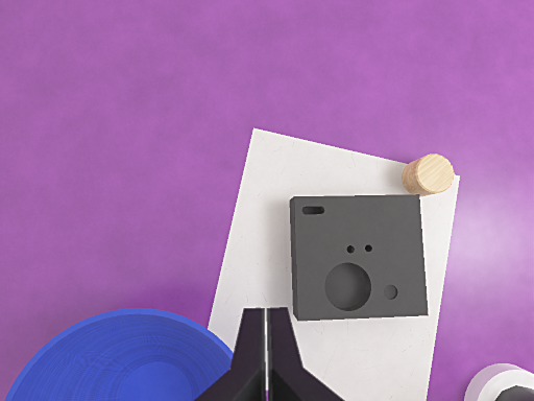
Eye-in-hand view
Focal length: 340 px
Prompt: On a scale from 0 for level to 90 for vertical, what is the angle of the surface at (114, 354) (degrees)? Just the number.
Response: 44

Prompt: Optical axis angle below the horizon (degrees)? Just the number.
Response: 83

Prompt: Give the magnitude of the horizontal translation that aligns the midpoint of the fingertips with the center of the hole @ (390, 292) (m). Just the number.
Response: 0.14

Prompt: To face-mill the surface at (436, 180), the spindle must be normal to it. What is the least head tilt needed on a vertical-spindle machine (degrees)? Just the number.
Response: 0

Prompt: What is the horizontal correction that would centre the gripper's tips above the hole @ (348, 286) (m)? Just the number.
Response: 0.09

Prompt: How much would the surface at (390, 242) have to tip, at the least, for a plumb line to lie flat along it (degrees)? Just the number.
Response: 90

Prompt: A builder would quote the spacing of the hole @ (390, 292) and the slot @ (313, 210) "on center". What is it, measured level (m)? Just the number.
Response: 0.11

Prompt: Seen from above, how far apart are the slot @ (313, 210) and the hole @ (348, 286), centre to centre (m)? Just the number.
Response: 0.08

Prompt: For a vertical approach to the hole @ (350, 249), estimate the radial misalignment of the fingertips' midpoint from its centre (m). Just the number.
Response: 0.10

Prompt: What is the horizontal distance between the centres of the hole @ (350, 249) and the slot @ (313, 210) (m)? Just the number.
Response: 0.05

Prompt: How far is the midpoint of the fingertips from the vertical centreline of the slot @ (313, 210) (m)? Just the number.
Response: 0.08

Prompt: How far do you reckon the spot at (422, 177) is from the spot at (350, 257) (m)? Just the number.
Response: 0.11

